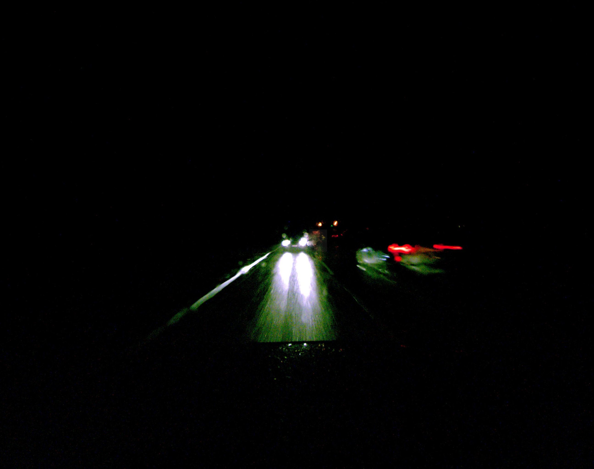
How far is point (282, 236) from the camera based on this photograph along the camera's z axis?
4690 cm

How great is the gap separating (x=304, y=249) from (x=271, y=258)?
790 centimetres

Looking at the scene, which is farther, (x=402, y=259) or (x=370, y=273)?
(x=370, y=273)

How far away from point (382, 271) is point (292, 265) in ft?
17.9

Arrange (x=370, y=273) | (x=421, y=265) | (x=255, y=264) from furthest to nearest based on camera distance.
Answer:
1. (x=255, y=264)
2. (x=370, y=273)
3. (x=421, y=265)

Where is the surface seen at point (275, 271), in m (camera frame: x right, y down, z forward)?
(-1.06, 1.59, 9.59)

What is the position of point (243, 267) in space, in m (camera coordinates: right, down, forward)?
(-2.54, 1.44, 9.79)

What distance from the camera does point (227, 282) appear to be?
22.9 feet

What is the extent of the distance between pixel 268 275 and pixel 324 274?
91.9 inches

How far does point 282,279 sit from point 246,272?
2.34 meters

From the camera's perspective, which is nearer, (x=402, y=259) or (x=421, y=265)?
(x=421, y=265)

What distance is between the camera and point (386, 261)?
6267 millimetres

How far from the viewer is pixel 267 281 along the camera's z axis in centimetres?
766

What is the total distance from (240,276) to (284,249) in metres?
15.1

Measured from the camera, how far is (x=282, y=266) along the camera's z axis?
35.6 ft

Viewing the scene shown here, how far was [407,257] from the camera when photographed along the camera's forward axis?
518cm

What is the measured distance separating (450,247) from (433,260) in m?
0.50

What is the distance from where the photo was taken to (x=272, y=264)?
1164 centimetres

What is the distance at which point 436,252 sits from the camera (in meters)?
4.59

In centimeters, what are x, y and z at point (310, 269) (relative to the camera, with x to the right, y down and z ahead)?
(58, 153, 977)

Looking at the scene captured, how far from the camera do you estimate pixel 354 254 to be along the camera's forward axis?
16.4 m

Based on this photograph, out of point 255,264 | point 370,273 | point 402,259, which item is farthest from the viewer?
point 255,264
